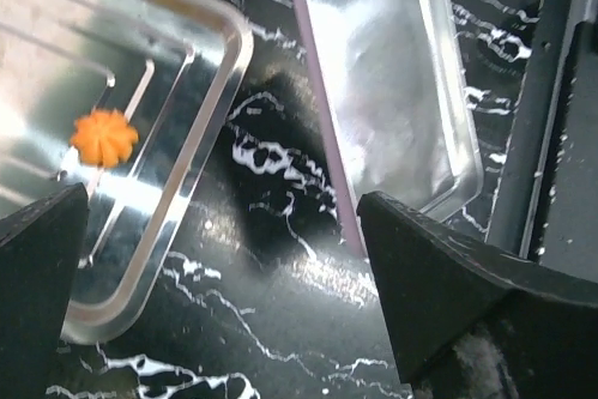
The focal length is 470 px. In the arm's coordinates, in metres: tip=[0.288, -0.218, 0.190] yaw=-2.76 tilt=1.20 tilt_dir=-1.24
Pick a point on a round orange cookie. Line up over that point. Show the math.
Round orange cookie: pixel (104, 138)
Where the gripper would land: (194, 257)
Error right in the picture ≈ -0.065 m
Error up in the picture ≈ 0.075 m
Picture right, in the arm's axes = (cos(yaw), sin(yaw)) = (cos(-2.76), sin(-2.76)) = (-0.928, -0.372)
Picture up, in the arm's axes = (-sin(yaw), cos(yaw)) = (0.372, -0.928)
Move = error right × picture right + error up × picture up = -0.065 × (-0.928, -0.372) + 0.075 × (0.372, -0.928) = (0.088, -0.045) m
Goal = tip + move = (0.288, -0.218) + (0.088, -0.045) = (0.376, -0.263) m
Distance to move = √(0.088² + (-0.045)²) = 0.099 m
Already lined up (within 0.02 m)? 0.099 ≥ 0.02, so no
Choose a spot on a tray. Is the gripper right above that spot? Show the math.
Tray: pixel (6, 28)
Where the gripper would land: (194, 257)
Error right in the picture ≈ -0.145 m
Error up in the picture ≈ 0.160 m
Picture right, in the arm's axes = (cos(yaw), sin(yaw)) = (cos(-2.76), sin(-2.76)) = (-0.928, -0.372)
Picture up, in the arm's axes = (-sin(yaw), cos(yaw)) = (0.372, -0.928)
Move = error right × picture right + error up × picture up = -0.145 × (-0.928, -0.372) + 0.160 × (0.372, -0.928) = (0.194, -0.095) m
Goal = tip + move = (0.288, -0.218) + (0.194, -0.095) = (0.482, -0.313) m
Distance to move = √(0.194² + (-0.095)²) = 0.216 m
Lined up (within 0.02 m)? 0.216 ≥ 0.02, so no
